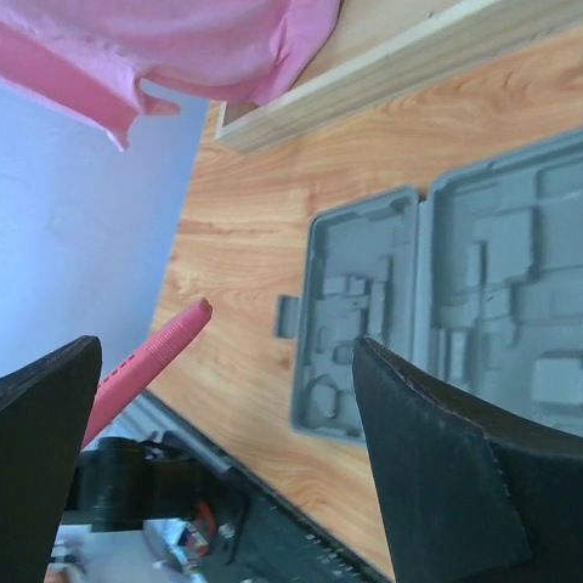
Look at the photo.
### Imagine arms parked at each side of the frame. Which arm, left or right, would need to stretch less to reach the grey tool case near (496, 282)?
right

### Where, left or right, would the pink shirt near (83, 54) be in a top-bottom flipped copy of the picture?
left

